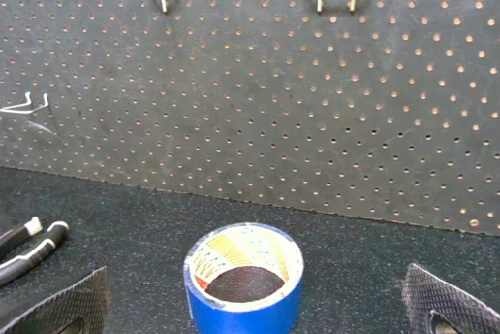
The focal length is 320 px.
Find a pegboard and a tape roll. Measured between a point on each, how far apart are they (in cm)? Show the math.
Pegboard: at (378, 113), depth ≈ 31.0 cm
Tape roll: at (246, 255), depth ≈ 29.1 cm
Gap in the image plane ≈ 18.6 cm
Depth gap = 31.0 − 29.1 = 1.9 cm
Straight-line distance = √(gap in the image plane² + depth gap²) = √(18.6² + 1.9²) = 18.7 cm
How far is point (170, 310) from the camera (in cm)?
26.6
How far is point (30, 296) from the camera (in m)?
0.27
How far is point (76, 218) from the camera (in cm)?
37.0
